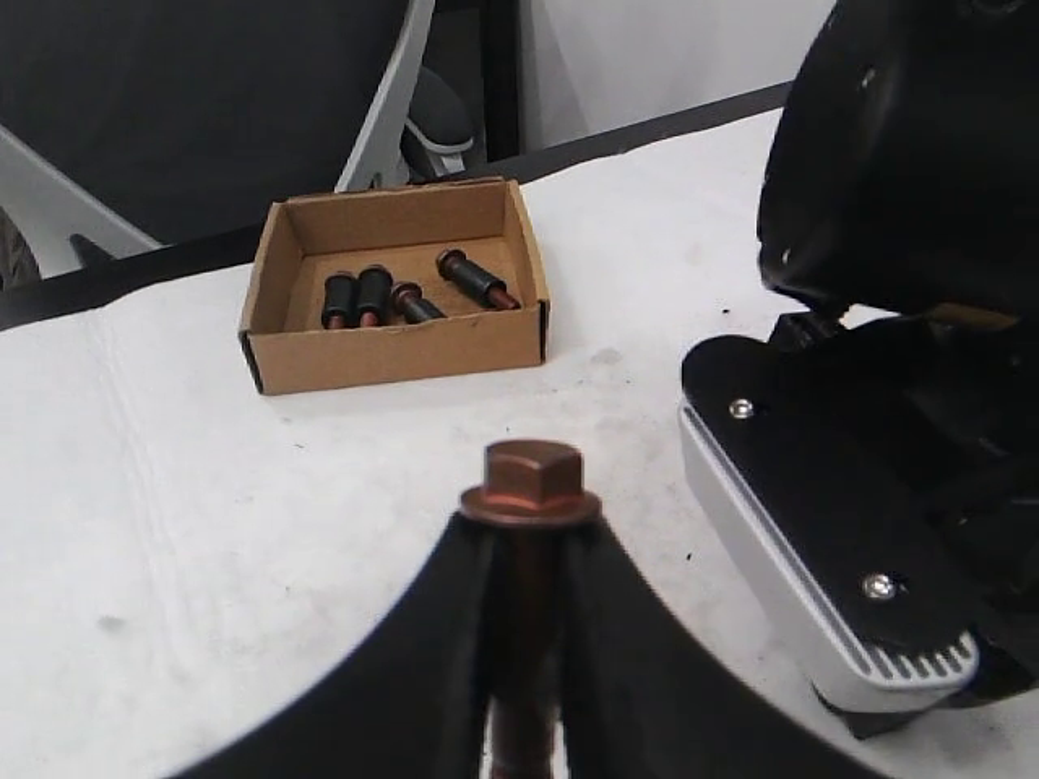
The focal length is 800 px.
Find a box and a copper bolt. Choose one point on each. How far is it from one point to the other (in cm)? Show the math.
Box: pixel (390, 348), depth ≈ 40.1 cm
Copper bolt: pixel (533, 481), depth ≈ 10.9 cm
Difference in the image plane ≈ 7.0 cm
Depth difference = 40.1 − 10.9 = 29.2 cm
Distance = √(difference in the image plane² + depth difference²) = √(7.0² + 29.2²) = 30.0 cm
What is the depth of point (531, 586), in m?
0.108
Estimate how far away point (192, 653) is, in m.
0.291
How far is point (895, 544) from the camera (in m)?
0.151
